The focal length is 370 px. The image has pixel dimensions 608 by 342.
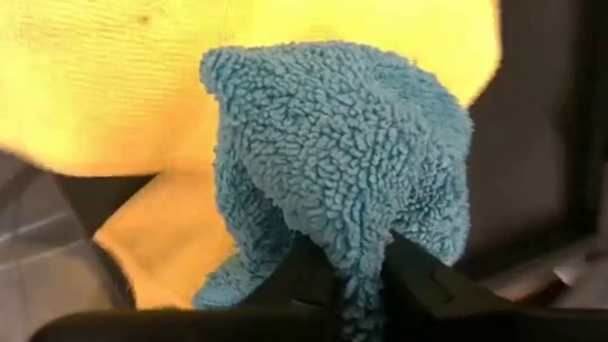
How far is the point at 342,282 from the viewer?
0.258 feet

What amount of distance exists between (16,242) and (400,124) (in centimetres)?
20.2

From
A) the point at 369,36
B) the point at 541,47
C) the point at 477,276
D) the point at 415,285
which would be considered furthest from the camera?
the point at 477,276

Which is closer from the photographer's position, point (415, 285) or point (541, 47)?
point (415, 285)

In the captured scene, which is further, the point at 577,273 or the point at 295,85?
the point at 577,273

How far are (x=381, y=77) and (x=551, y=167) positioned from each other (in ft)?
0.63

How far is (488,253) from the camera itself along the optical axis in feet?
0.83

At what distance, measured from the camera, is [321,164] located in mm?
85

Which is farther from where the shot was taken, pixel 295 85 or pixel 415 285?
pixel 295 85

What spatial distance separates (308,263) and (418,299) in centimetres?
2.2

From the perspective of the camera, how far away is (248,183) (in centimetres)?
9.8

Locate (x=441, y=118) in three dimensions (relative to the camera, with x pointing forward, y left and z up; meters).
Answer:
(0.101, -0.038, 0.014)

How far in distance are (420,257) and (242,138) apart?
4.9 centimetres

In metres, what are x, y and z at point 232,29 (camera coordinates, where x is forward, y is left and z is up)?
(0.134, 0.026, 0.051)

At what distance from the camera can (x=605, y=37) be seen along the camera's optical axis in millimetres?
186

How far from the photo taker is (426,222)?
9.6cm

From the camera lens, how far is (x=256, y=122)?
0.09 metres

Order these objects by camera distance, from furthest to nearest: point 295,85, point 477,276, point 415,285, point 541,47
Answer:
point 477,276 > point 541,47 > point 295,85 > point 415,285

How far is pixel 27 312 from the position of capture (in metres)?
0.21

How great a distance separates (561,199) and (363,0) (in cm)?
20.3

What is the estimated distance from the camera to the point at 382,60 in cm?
9.8

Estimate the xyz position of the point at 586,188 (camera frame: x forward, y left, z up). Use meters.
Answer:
(0.230, -0.179, -0.011)

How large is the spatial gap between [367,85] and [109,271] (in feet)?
0.60
